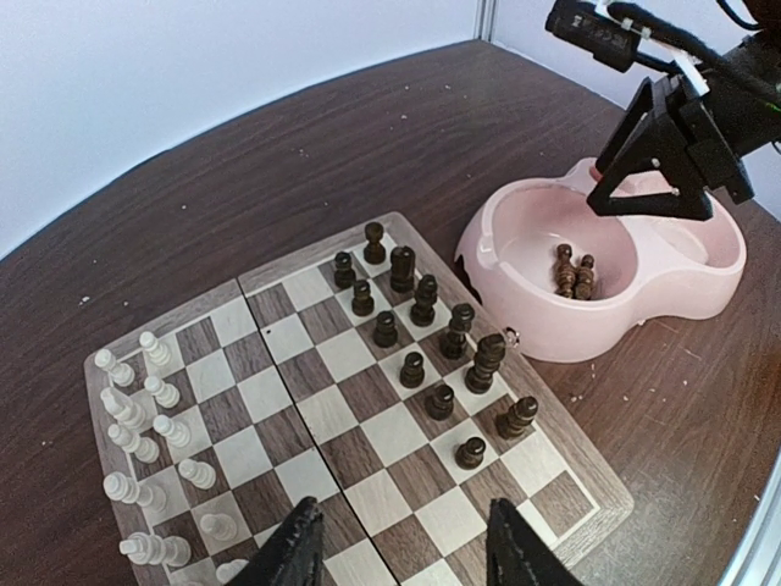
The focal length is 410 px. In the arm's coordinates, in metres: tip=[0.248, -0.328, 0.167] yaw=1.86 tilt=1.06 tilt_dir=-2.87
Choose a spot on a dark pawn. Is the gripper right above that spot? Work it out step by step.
Dark pawn: pixel (421, 314)
Where the gripper would land: (399, 545)
Offset right in the picture ~ 0.013 m
Offset up in the picture ~ 0.142 m
Picture right, in the arm's axes = (cos(yaw), sin(yaw)) = (cos(1.86), sin(1.86)) = (-0.285, 0.958)
Picture up, in the arm's axes = (-sin(yaw), cos(yaw)) = (-0.958, -0.285)
Move = offset right * picture right + offset up * picture up = 0.013 * (-0.285, 0.958) + 0.142 * (-0.958, -0.285) = (-0.140, -0.028) m
New position = tip + move = (0.248, -0.328) + (-0.140, -0.028) = (0.108, -0.356) m
Distance to move = sqrt((-0.140)**2 + (-0.028)**2) = 0.143 m
Lined up (within 0.02 m)? 0.143 >= 0.02, so no
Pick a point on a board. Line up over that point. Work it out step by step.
Board: pixel (294, 405)
Where the gripper would land: (399, 545)
Offset right in the picture ~ -0.066 m
Offset up in the picture ~ 0.081 m
Picture right, in the arm's axes = (cos(yaw), sin(yaw)) = (cos(1.86), sin(1.86)) = (-0.285, 0.958)
Picture up, in the arm's axes = (-sin(yaw), cos(yaw)) = (-0.958, -0.285)
Move = offset right * picture right + offset up * picture up = -0.066 * (-0.285, 0.958) + 0.081 * (-0.958, -0.285) = (-0.059, -0.086) m
New position = tip + move = (0.248, -0.328) + (-0.059, -0.086) = (0.189, -0.414) m
Distance to move = sqrt((-0.059)**2 + (-0.086)**2) = 0.104 m
Already lined up (within 0.02 m)? 0.104 >= 0.02, so no
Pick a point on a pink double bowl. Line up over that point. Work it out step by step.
Pink double bowl: pixel (660, 265)
Where the gripper would land: (399, 545)
Offset right in the picture ~ 0.203 m
Offset up in the picture ~ 0.180 m
Picture right, in the arm's axes = (cos(yaw), sin(yaw)) = (cos(1.86), sin(1.86)) = (-0.285, 0.958)
Picture up, in the arm's axes = (-sin(yaw), cos(yaw)) = (-0.958, -0.285)
Move = offset right * picture right + offset up * picture up = 0.203 * (-0.285, 0.958) + 0.180 * (-0.958, -0.285) = (-0.230, 0.143) m
New position = tip + move = (0.248, -0.328) + (-0.230, 0.143) = (0.018, -0.185) m
Distance to move = sqrt((-0.230)**2 + 0.143**2) = 0.271 m
Already lined up (within 0.02 m)? 0.271 >= 0.02, so no
